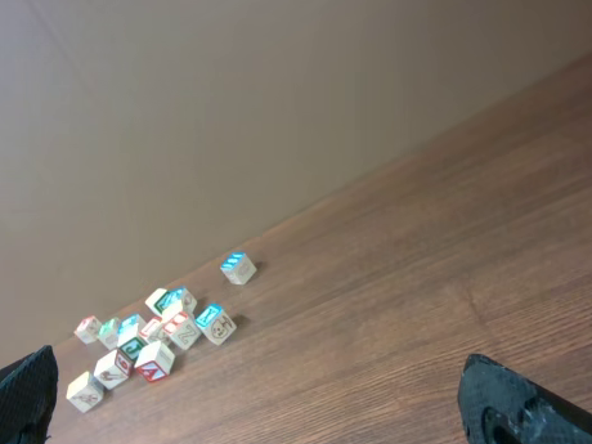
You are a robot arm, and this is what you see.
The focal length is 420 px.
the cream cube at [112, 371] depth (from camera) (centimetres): 51
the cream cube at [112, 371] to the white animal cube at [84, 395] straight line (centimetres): 4
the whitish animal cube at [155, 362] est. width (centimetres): 4
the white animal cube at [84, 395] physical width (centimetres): 4
